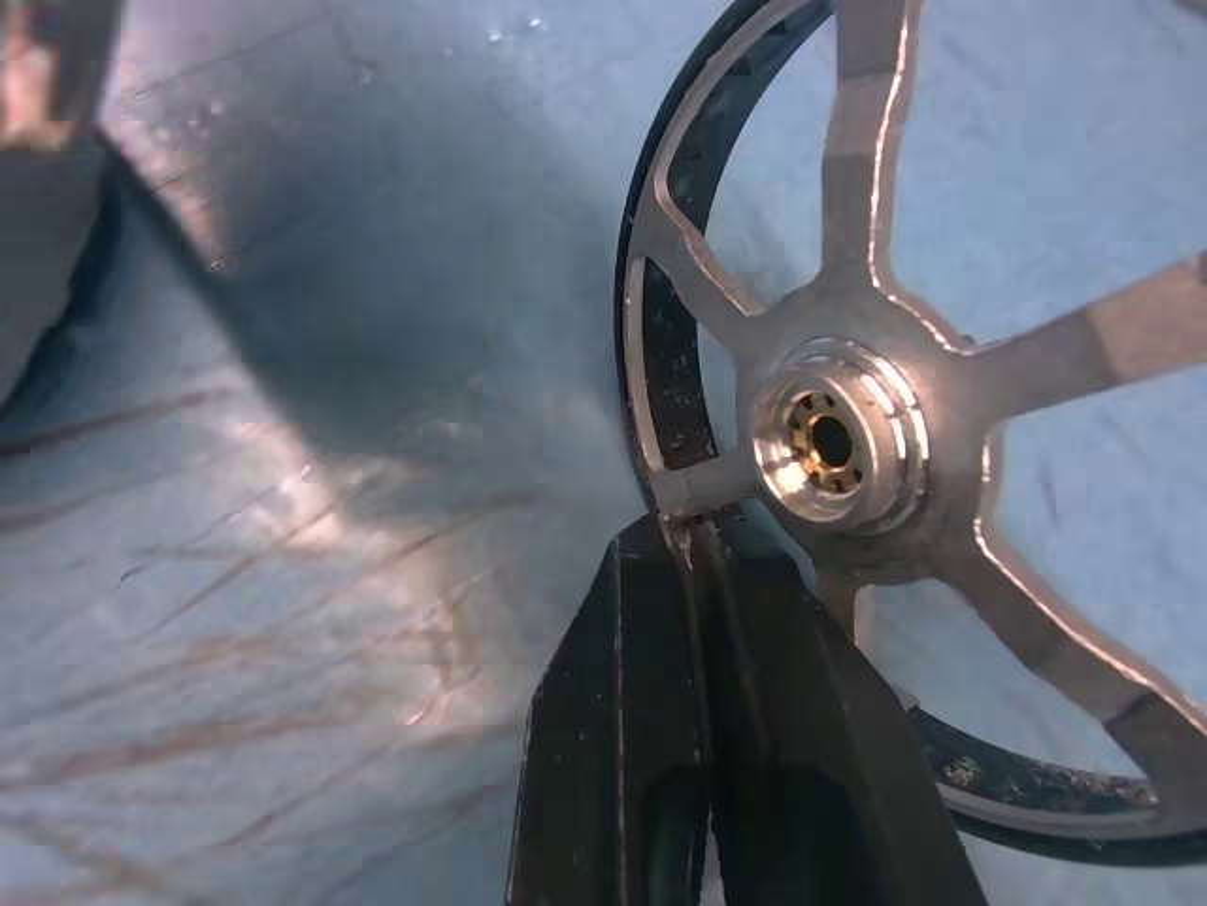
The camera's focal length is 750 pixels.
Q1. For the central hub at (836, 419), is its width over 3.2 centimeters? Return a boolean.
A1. False

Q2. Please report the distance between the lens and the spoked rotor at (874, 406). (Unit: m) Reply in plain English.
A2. The range from the camera to the spoked rotor at (874, 406) is 0.069 meters.

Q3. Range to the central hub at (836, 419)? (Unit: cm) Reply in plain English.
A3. The estimated depth of the central hub at (836, 419) from the camera is 7.4 centimeters.

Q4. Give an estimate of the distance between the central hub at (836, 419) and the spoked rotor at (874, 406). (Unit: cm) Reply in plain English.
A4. Measured point to point, the central hub at (836, 419) and the spoked rotor at (874, 406) are 0.5 centimeters apart.

